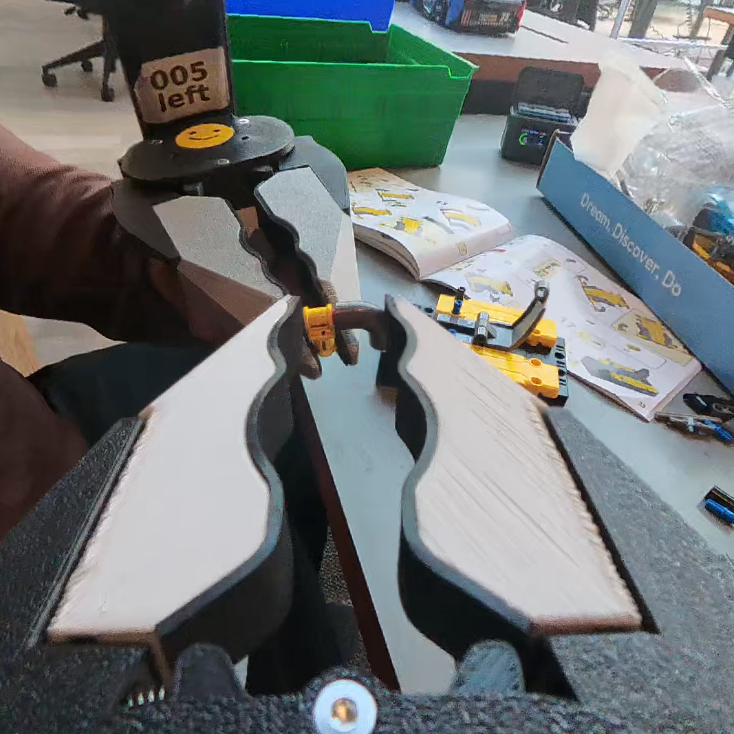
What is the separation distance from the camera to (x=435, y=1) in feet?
3.05

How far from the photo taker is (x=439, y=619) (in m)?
0.07

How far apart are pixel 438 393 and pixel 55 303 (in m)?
0.32

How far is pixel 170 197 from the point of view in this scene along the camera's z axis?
210mm

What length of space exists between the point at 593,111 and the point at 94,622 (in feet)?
1.57

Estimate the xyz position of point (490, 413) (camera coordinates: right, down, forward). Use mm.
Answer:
(21, 8, 97)

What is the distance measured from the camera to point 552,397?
29.7cm

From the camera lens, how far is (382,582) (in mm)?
233

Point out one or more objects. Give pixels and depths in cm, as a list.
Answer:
- blue kit box (690,292): 38.9 cm

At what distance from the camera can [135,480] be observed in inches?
3.17

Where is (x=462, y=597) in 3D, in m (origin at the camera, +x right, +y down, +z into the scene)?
(0.012, 0.028, 0.068)

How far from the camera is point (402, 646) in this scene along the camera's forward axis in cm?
21.5

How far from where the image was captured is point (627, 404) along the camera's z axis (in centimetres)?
34.0
